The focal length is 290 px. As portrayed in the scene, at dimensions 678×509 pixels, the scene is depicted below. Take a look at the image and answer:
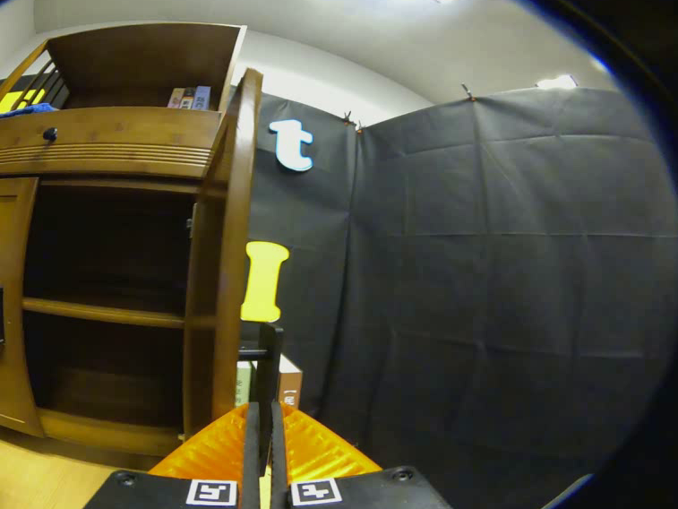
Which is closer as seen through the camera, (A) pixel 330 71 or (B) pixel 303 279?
(B) pixel 303 279

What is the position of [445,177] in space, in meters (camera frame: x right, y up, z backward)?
(0.400, 0.309, -0.966)

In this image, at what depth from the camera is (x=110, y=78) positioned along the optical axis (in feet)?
1.79

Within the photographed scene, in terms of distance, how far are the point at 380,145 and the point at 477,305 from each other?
85.5 cm

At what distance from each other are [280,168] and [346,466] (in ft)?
3.75

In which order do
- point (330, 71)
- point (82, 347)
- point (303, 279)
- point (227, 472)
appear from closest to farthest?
point (227, 472) → point (82, 347) → point (303, 279) → point (330, 71)

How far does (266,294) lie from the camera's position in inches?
39.99

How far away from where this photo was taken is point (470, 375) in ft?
2.49

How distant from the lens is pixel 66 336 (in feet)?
1.60

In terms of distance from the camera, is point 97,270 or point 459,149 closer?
point 97,270

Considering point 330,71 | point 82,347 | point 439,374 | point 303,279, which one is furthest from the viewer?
point 330,71

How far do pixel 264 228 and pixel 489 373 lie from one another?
0.95 meters

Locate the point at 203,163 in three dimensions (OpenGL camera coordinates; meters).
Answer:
(-0.193, 0.160, -0.377)

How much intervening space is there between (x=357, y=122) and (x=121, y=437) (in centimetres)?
169.6

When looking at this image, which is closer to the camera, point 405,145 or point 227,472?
point 227,472

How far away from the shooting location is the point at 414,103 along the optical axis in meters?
2.01

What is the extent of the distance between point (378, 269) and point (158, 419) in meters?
0.92

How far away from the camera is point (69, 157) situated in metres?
0.27

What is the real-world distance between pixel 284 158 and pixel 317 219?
1.022 ft

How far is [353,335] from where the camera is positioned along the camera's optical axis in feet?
3.65

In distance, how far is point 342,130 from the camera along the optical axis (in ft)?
4.34

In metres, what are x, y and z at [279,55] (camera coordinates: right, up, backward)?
(-0.232, 1.351, -1.305)

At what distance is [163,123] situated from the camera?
0.35 metres
